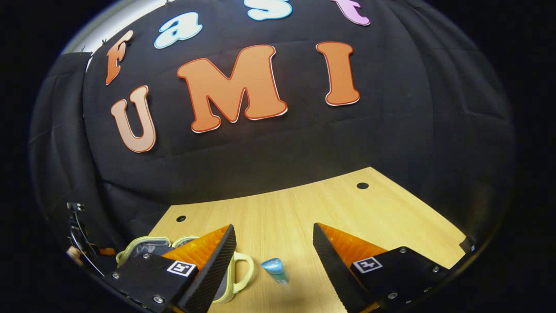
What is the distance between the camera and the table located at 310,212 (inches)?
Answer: about 22.9 in
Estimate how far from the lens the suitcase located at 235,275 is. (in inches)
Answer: about 13.4 in
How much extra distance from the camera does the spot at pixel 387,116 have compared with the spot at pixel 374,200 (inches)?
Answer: about 4.1 in
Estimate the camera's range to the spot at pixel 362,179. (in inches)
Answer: about 27.4 in
